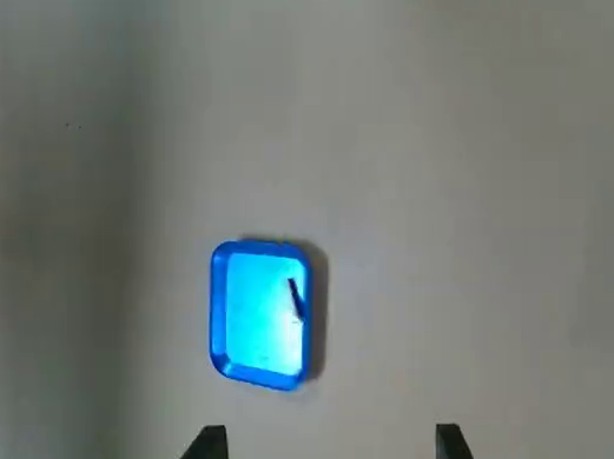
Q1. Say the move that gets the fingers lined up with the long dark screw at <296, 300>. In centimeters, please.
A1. Left: 3.8 centimeters, then up: 1.6 centimeters

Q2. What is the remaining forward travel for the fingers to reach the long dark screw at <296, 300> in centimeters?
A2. Approx. 17.9 centimeters

